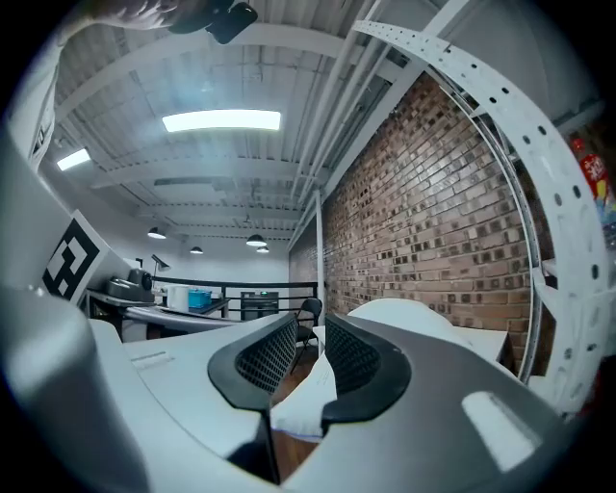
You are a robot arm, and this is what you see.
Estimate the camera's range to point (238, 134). Depth: 170.5cm.
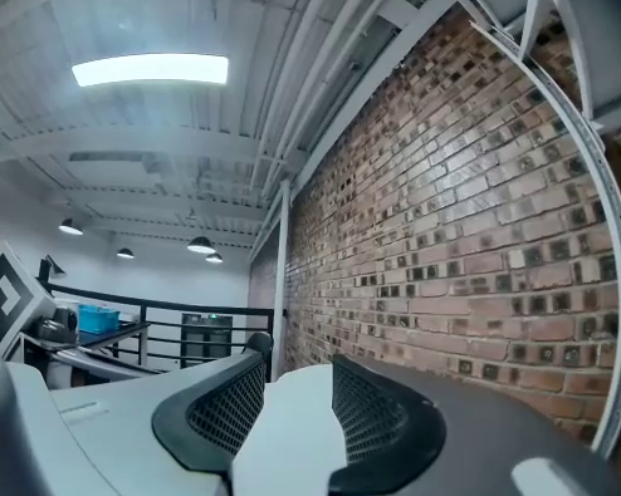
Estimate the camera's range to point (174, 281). Depth: 407.0cm.
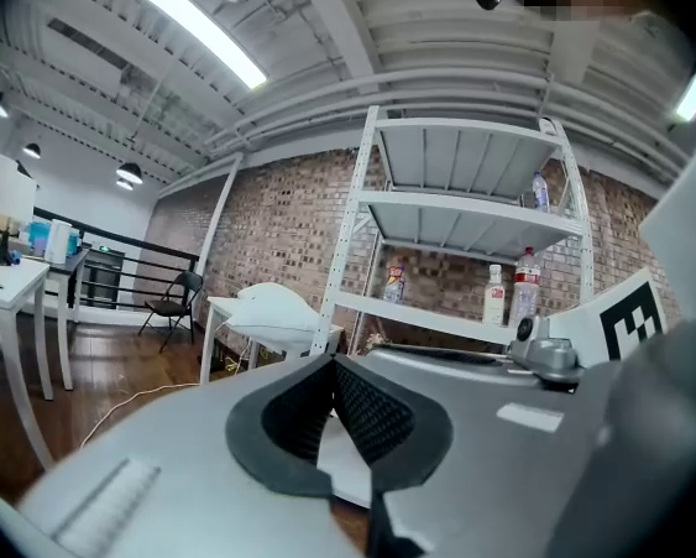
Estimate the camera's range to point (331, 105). Depth: 125.7cm.
